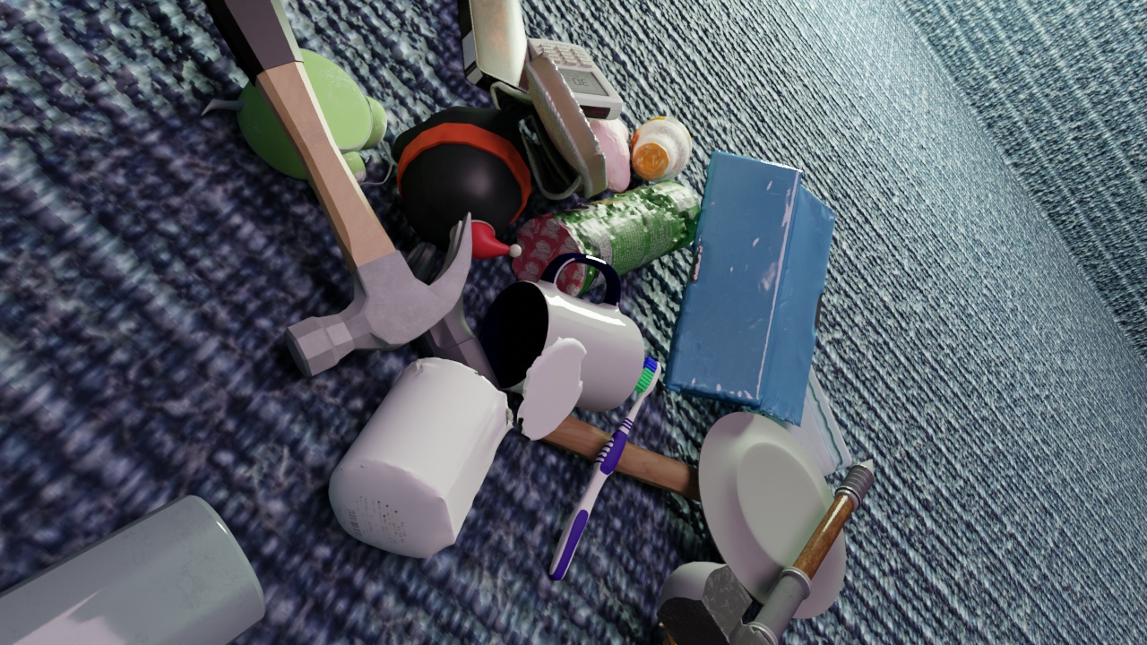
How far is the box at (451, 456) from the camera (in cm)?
50.1
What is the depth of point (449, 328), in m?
0.541
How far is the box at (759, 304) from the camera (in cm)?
76.9
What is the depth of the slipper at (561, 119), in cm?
64.3
